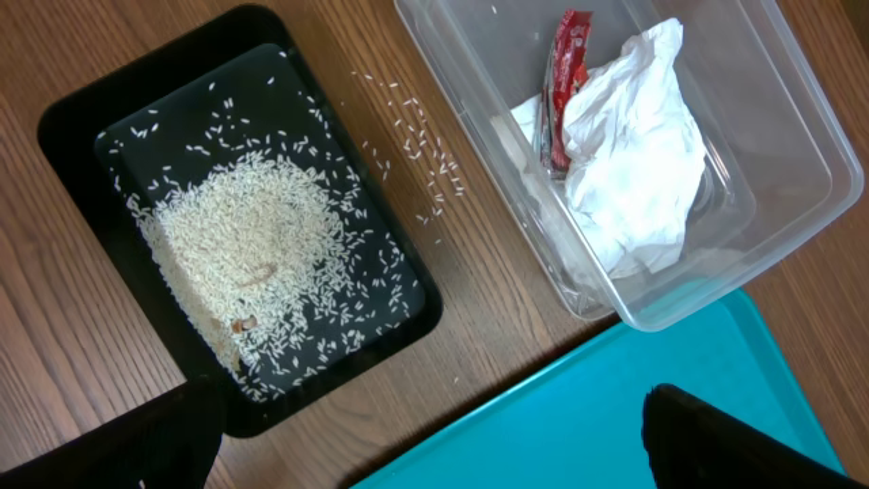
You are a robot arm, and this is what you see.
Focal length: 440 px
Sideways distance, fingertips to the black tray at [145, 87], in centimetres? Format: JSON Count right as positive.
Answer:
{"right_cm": -22.0}
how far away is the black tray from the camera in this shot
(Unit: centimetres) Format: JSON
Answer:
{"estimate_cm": 33.0}
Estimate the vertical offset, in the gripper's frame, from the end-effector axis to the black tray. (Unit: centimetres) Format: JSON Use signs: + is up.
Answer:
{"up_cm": 3.5}
